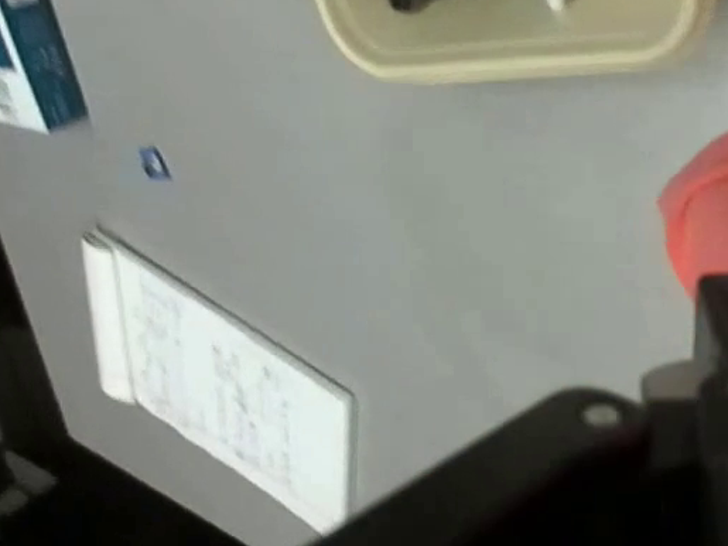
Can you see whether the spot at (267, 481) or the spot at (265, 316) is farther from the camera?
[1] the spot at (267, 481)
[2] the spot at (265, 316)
1
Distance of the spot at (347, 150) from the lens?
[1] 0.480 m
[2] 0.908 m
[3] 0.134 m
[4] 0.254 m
1
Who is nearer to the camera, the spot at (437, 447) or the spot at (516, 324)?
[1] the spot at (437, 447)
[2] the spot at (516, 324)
2
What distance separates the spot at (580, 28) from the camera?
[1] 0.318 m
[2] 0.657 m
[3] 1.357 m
1
